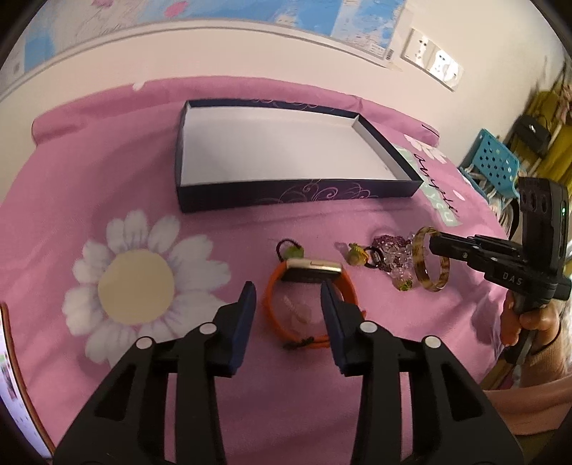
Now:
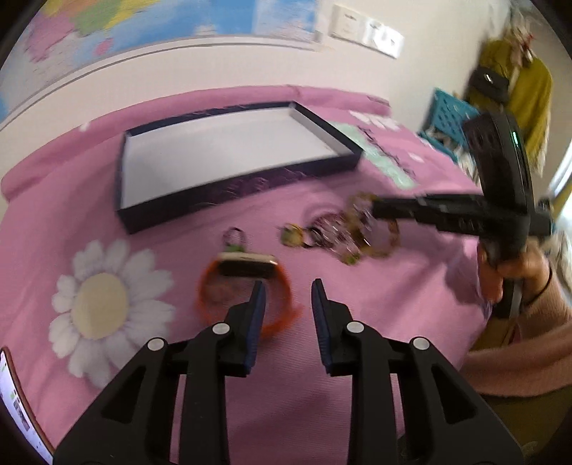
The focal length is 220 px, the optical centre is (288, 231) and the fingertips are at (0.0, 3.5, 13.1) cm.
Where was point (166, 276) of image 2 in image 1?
[222, 269]
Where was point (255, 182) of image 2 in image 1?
[328, 190]
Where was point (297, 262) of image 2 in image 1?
[357, 279]
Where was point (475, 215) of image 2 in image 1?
[515, 270]
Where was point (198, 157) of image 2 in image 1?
[263, 148]
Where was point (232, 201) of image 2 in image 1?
[298, 204]
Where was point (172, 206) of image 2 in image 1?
[237, 195]
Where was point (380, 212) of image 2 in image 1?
[437, 248]
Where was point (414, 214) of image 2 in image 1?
[467, 258]
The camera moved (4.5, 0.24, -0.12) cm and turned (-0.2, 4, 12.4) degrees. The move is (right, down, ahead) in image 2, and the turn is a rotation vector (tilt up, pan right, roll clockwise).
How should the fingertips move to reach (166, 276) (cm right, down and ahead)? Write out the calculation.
Same point in image 1: (222, 269)
Lens distortion: too large to triangulate
Estimated depth ≈ 15.2 cm
Right of the camera ≈ -9.6 cm
Down from the camera ≈ 3.6 cm
From the fingertips = (right, down, depth) - fingertips = (-9.6, 3.6, 15.2) - (0.0, 3.5, 13.1) = (-9.6, 0.1, 2.1) cm
Would closing now pinch that exact spot? no
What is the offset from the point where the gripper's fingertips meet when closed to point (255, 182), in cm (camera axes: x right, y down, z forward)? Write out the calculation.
Same point in image 1: (328, 190)
Lens distortion: small
Corrected for the turn = (328, 190) rotated by (0.2, -4, -12.4) degrees = (303, 184)
Disparity in x = 303 - 255 = 48 px
Pixels from centre = 303 - 288 = 15 px
Depth = (focal length * move right - pixels from centre * move ahead) / disparity = (220 * 4.5 - 15 * (-0.12)) / 48 = (990 - (-1.8)) / 48 = 991.8 / 48 = 20.7 cm
Right of the camera = (x - centre x) * depth / focal length = (255 - 288) * 20.7 / 220 = -3.1 cm
Down from the camera = (y - centre y) * depth / focal length = (182 - 231) * 20.7 / 220 = -4.6 cm
From the fingertips = (right, down, depth) - fingertips = (-3.1, -4.6, 20.7) - (0.0, 3.5, 13.1) = (-3.1, -8.1, 7.6) cm
Would closing now pinch that exact spot? no
